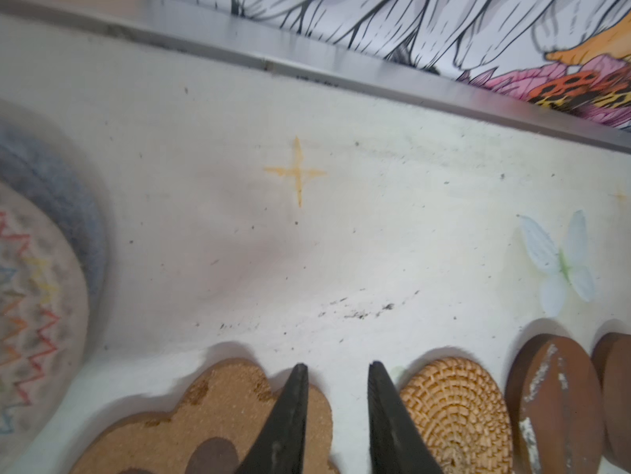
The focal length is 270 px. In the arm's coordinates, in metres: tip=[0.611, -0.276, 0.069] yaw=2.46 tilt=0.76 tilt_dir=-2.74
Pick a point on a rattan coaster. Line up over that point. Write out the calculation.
Rattan coaster: at (452, 399)
Going straight down, the gripper lands at: (300, 352)
Error right in the image ≈ 0.097 m
Error up in the image ≈ -0.034 m
Image right, in the arm's axes = (cos(yaw), sin(yaw)) = (cos(2.46), sin(2.46)) = (-0.777, 0.630)
Image up, in the arm's axes = (-sin(yaw), cos(yaw)) = (-0.630, -0.777)
Move = error right × image right + error up × image up = 0.097 × (-0.777, 0.630) + (-0.034) × (-0.630, -0.777) = (-0.054, 0.088) m
Goal = tip + move = (0.611, -0.276) + (-0.054, 0.088) = (0.557, -0.188) m
Distance to move = √((-0.054)² + 0.088²) = 0.103 m
Already lined up (within 0.02 m)? 0.103 ≥ 0.02, so no
